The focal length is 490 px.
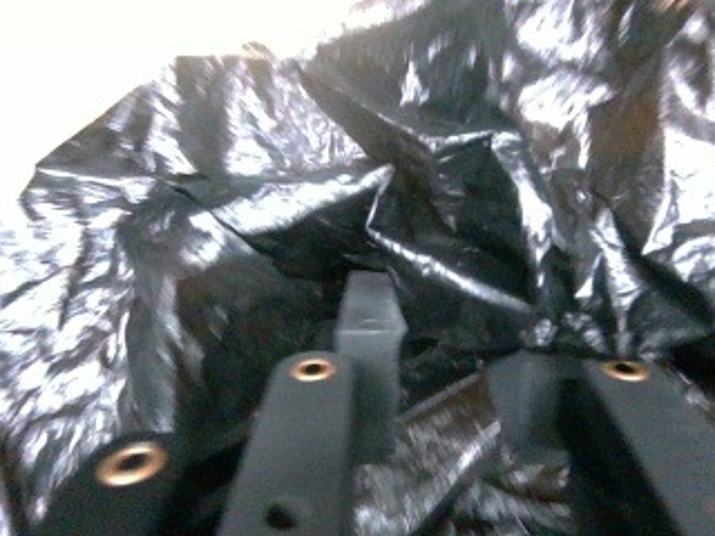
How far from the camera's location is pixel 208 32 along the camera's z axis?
1.140 feet

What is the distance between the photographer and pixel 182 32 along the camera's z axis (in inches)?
13.80

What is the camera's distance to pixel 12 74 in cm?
37.1

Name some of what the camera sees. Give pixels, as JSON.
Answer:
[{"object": "bag", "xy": [588, 190]}]

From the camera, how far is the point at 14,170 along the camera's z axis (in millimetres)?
370

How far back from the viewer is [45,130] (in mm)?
367

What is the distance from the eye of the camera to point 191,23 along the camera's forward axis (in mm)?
350
